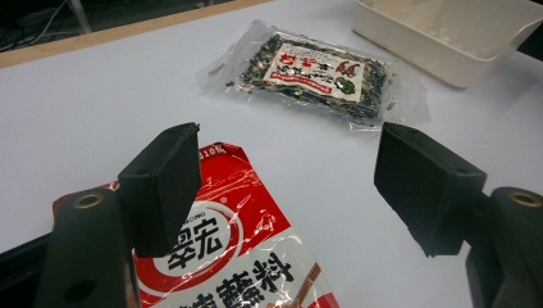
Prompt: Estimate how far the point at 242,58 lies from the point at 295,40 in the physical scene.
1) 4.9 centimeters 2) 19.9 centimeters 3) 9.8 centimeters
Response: 3) 9.8 centimeters

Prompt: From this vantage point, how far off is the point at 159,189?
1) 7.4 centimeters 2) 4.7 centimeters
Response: 1) 7.4 centimeters

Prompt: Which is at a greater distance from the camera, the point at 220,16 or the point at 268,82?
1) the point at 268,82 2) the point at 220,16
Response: 2) the point at 220,16

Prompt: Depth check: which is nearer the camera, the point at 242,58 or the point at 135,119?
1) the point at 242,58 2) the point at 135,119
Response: 2) the point at 135,119

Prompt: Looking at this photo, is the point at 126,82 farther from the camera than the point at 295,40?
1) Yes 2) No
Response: 2) No

